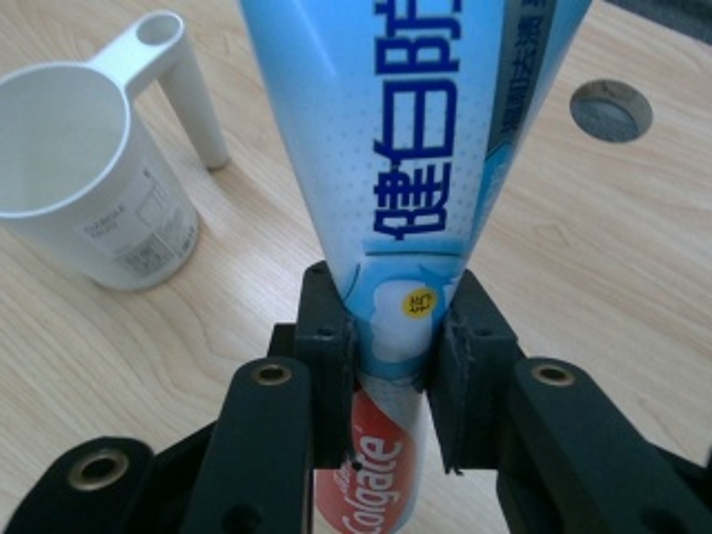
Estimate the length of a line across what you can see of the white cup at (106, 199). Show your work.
Actual span ≈ 11.3 cm
Opposite edges: (49, 64), (145, 289)
Span in pixels = √((145 - 49)² + (289 - 64)²) = 245 px
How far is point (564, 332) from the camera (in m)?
0.247
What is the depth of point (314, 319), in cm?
8.1
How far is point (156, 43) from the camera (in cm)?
21.5
